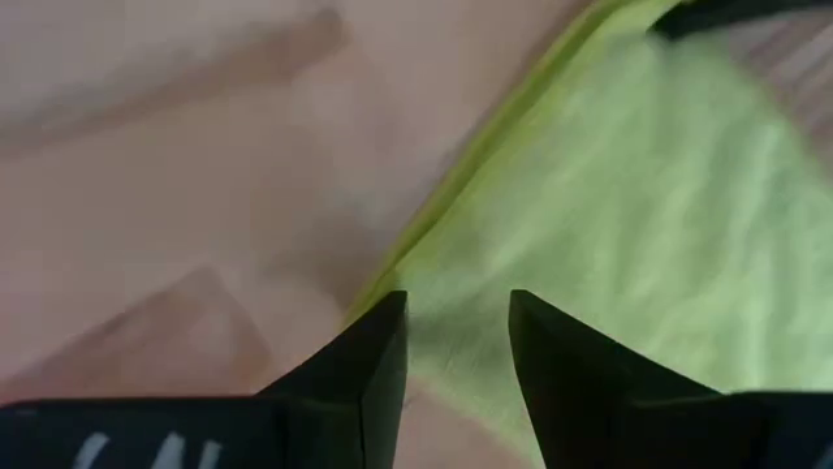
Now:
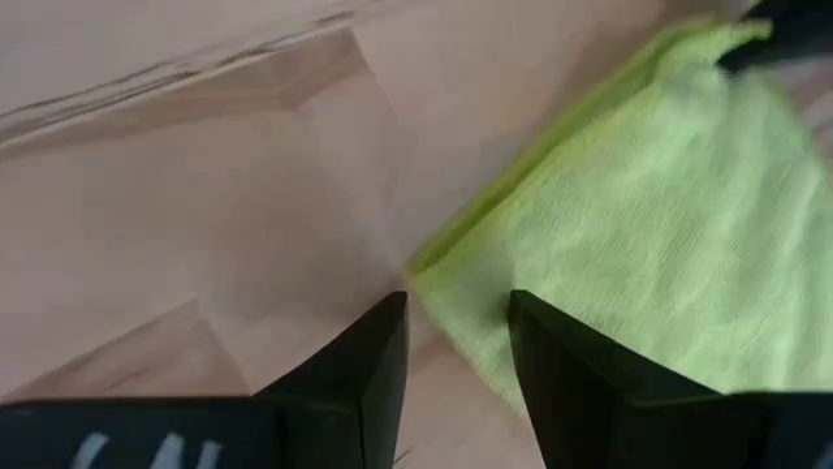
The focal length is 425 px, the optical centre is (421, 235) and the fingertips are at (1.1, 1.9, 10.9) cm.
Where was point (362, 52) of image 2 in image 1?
[347, 26]
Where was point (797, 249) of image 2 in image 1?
[759, 211]
